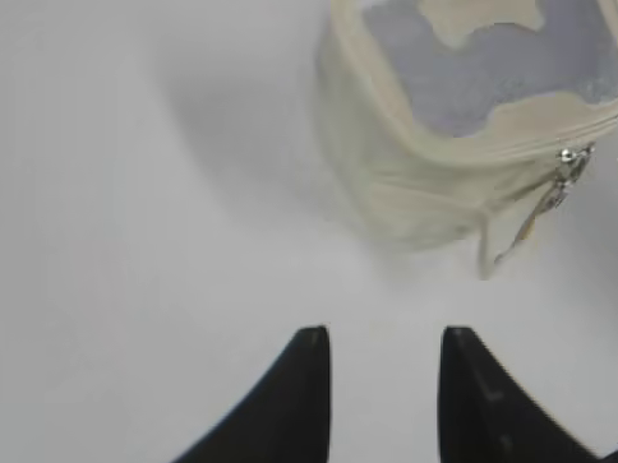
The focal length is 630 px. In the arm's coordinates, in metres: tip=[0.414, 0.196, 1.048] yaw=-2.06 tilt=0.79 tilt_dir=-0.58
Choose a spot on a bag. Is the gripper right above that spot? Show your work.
Bag: at (478, 72)
Going straight down, the gripper lands at: (336, 451)
Offset right in the image ≈ 0.071 m
Offset up in the image ≈ 0.196 m
Image right, in the arm's axes = (cos(yaw), sin(yaw)) = (cos(-2.06), sin(-2.06)) = (-0.470, -0.883)
Image up, in the arm's axes = (-sin(yaw), cos(yaw)) = (0.883, -0.470)
Move = offset right × image right + offset up × image up = 0.071 × (-0.470, -0.883) + 0.196 × (0.883, -0.470) = (0.140, -0.155) m
Target = tip + move = (0.414, 0.196) + (0.140, -0.155) = (0.554, 0.041) m
Length of the move = √(0.140² + (-0.155)²) = 0.209 m
Lined up (within 0.02 m)? 0.209 ≥ 0.02, so no
